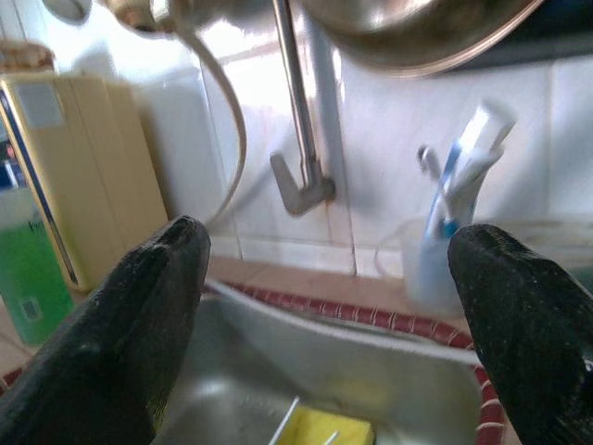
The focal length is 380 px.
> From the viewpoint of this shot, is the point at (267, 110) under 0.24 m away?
no
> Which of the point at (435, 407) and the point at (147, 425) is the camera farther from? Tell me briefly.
Farther: the point at (435, 407)
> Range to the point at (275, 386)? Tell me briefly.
Looks like 0.454 m.
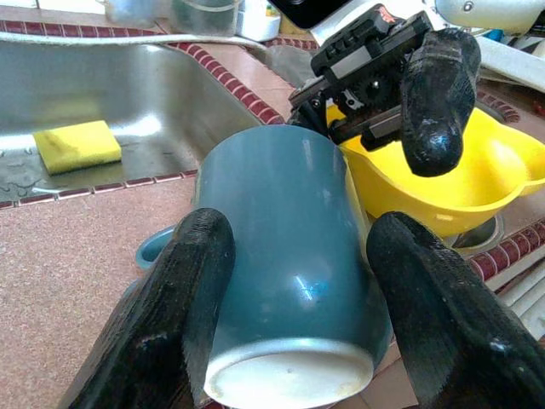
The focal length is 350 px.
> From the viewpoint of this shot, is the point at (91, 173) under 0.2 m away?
no
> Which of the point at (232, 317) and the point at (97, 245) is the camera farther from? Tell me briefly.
Farther: the point at (97, 245)
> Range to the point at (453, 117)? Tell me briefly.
Looks like 0.090 m.
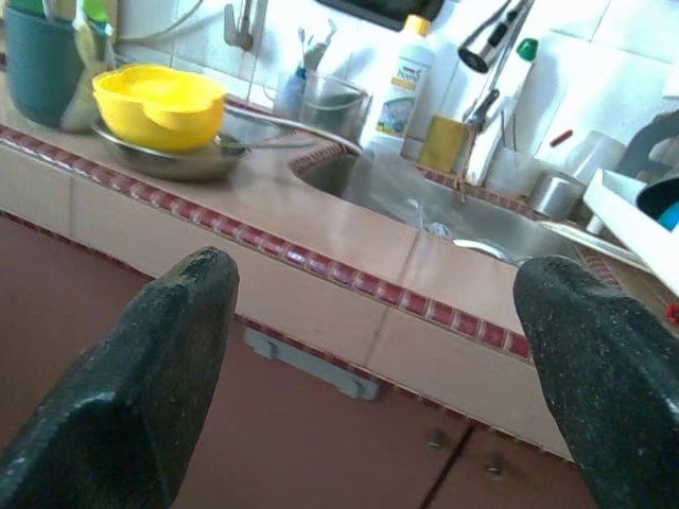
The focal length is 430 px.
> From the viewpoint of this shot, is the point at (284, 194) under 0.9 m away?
yes
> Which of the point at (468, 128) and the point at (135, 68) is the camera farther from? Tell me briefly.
Farther: the point at (468, 128)
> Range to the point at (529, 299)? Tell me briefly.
Looks like 0.095 m.
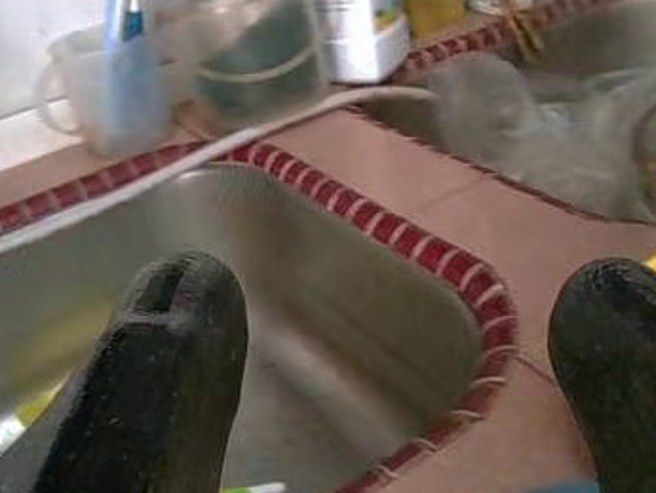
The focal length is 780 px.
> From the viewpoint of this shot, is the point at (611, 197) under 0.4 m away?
no
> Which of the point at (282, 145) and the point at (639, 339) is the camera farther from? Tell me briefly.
Farther: the point at (282, 145)
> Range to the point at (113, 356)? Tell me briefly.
Looks like 0.076 m.
